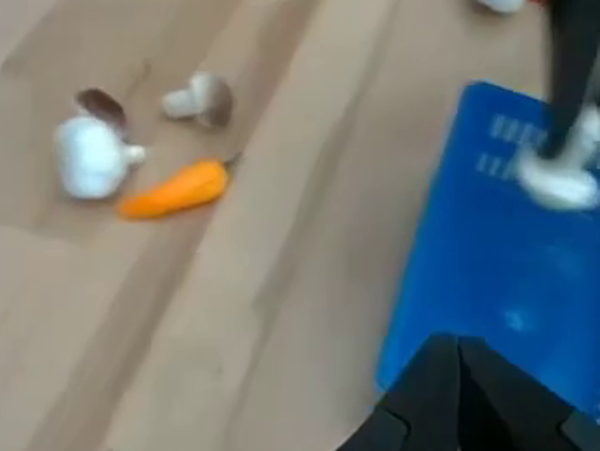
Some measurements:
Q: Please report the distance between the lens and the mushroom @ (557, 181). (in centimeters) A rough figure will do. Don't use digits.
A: eighteen centimetres
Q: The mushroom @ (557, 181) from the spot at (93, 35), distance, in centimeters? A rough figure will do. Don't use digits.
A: twenty-eight centimetres
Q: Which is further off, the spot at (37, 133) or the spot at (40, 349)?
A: the spot at (37, 133)
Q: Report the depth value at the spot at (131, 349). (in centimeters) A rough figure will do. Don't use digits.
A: twenty-six centimetres
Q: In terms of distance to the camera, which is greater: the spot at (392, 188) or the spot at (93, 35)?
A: the spot at (93, 35)
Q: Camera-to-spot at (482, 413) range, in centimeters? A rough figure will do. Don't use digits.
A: eight centimetres
